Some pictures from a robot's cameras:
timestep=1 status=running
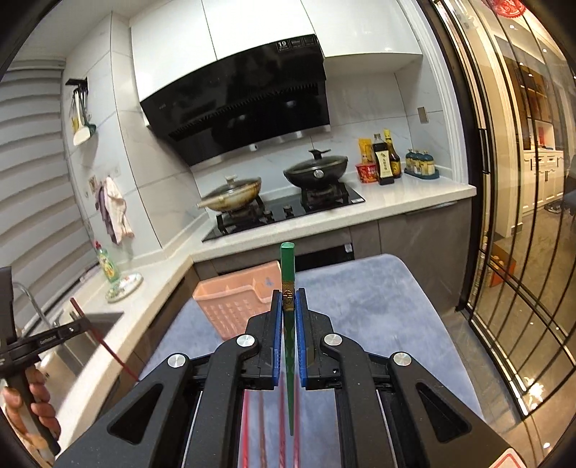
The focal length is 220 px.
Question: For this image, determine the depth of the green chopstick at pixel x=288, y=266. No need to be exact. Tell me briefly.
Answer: Close to 4in.

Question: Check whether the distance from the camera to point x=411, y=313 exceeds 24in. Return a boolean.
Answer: False

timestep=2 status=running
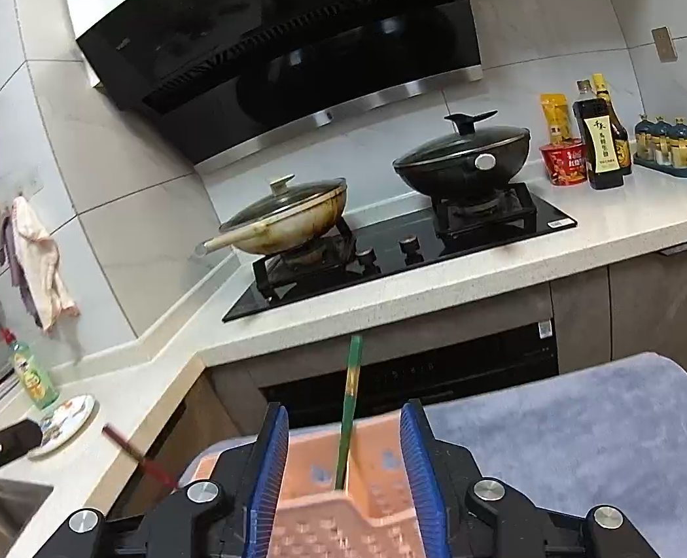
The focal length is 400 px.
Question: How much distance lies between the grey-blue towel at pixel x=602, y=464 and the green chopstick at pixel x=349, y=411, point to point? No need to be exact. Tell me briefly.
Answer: Approximately 10in.

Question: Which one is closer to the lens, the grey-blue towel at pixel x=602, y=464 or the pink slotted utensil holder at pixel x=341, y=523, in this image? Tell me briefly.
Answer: The pink slotted utensil holder, it seems.

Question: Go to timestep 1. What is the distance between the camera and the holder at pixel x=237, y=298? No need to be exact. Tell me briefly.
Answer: 16in, roughly.

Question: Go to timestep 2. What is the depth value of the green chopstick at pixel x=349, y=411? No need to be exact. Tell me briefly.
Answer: It's roughly 11in from the lens.

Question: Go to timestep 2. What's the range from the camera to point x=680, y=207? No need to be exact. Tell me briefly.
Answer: It's about 23in away.

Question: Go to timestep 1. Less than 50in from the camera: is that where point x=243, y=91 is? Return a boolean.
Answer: True

